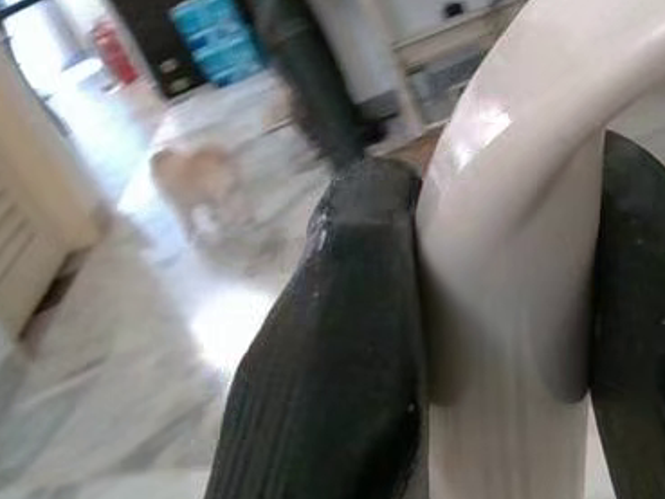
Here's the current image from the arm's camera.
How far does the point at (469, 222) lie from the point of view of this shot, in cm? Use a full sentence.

The distance from the camera to the point at (469, 222) is 6.8 centimetres.

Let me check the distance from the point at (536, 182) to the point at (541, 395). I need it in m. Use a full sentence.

The straight-line distance between the point at (536, 182) and the point at (541, 395) is 0.029 metres.

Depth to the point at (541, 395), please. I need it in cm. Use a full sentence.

From the viewpoint of this photo, the point at (541, 395) is 8.0 centimetres away.

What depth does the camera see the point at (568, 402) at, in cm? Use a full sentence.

From where the picture was taken, the point at (568, 402) is about 8.2 centimetres away.

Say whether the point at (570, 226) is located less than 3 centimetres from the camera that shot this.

no

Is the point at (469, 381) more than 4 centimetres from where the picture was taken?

yes

